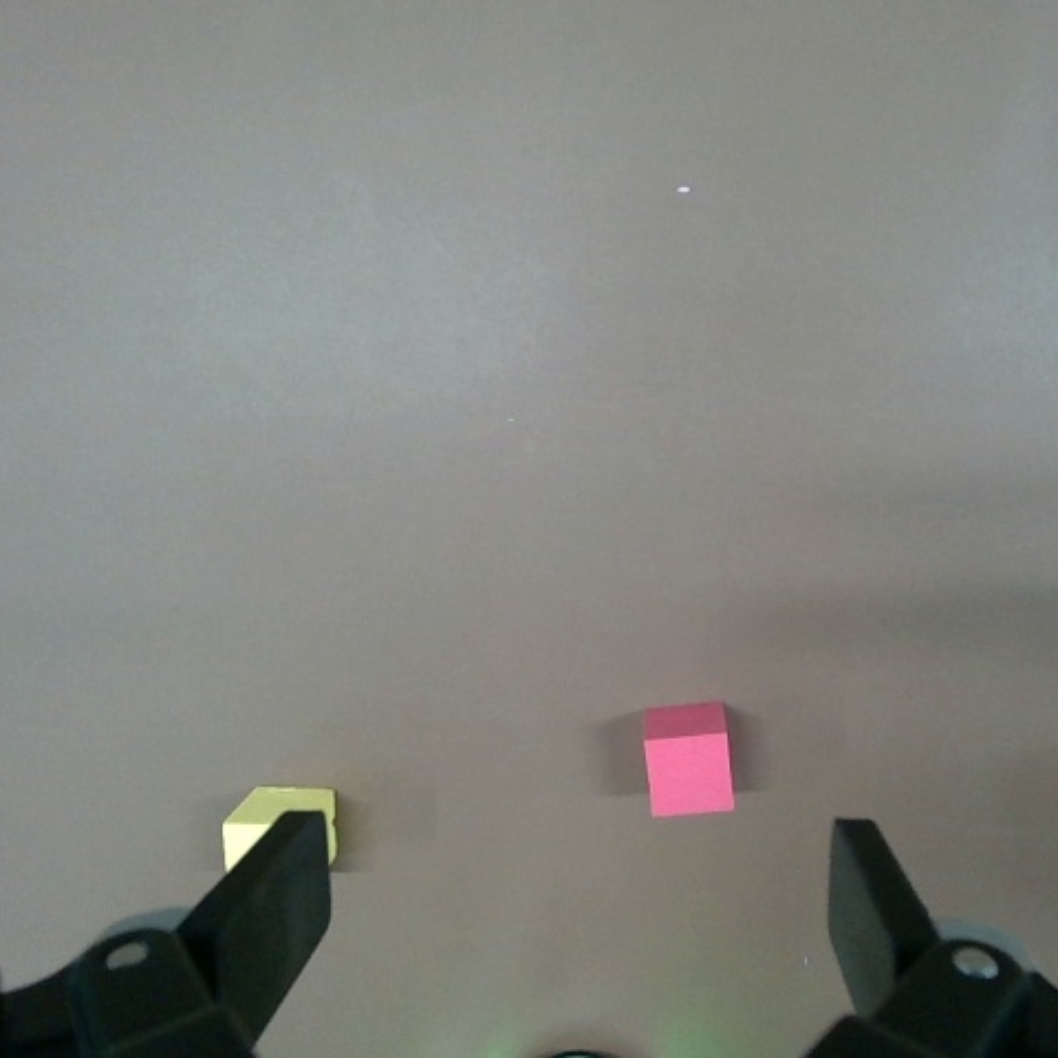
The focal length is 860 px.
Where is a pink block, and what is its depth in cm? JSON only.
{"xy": [684, 737], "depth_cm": 60.6}
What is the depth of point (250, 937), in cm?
12.1
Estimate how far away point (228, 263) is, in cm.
61.1
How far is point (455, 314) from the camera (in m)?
0.615
